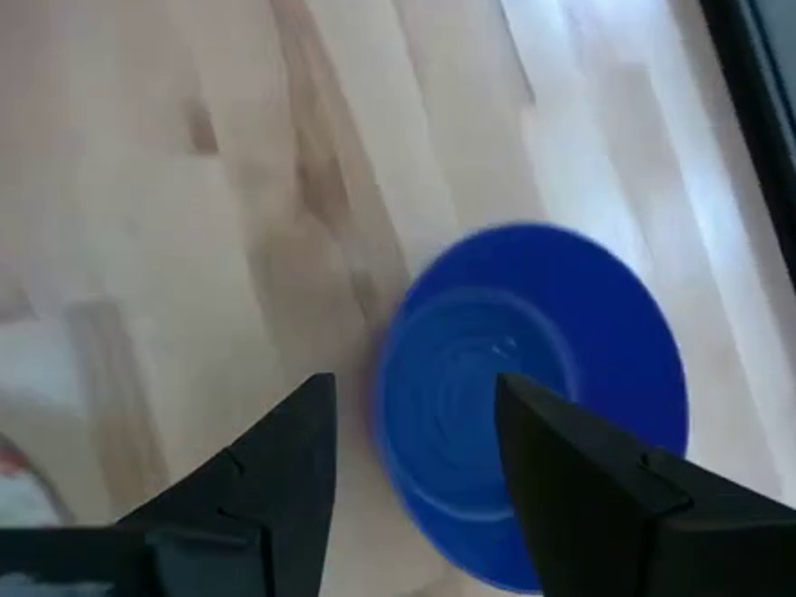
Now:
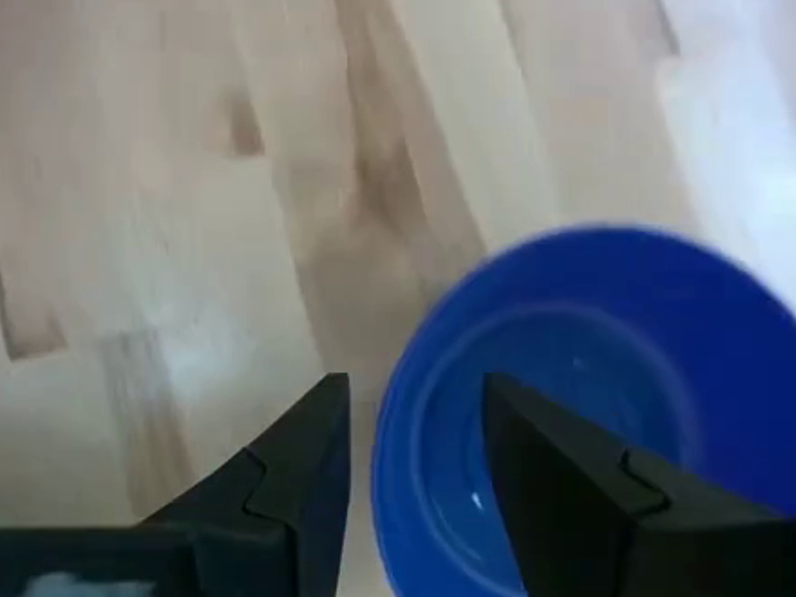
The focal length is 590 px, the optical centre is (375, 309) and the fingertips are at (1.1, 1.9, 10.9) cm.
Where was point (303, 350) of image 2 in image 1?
[252, 323]
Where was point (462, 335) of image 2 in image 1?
[413, 314]
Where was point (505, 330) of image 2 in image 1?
[447, 309]
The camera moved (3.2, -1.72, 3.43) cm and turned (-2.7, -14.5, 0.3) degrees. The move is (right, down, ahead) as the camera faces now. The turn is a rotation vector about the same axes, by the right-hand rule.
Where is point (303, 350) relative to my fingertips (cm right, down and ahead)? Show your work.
Same point in image 1: (252, 323)
Lens distortion: small
Without the rotation = (252, 323) rotated by (2.7, 14.5, -0.3) degrees = (403, 295)
Shift in x = 403 − 303 = 100 px
Pixels from centre = 403 − 375 = 28 px
Depth = (focal length × move right − pixels from centre × move ahead) / shift = (590 × 3.2 − 28 × 3.43) / 100 = (1888 − 96.04) / 100 = 1791.96 / 100 = 17.9 cm
Right of the camera = (x − centre x) × depth / focal length = (303 − 375) × 17.9 / 590 = -2.2 cm
Down from the camera = (y − centre y) × depth / focal length = (350 − 309) × 17.9 / 590 = 1.2 cm
Offset = (right, down, depth) − fingertips = (-2.2, 1.2, 17.9) − (1.1, 1.9, 10.9) = (-3.3, -0.7, 7.0) cm
Between the fingers? no
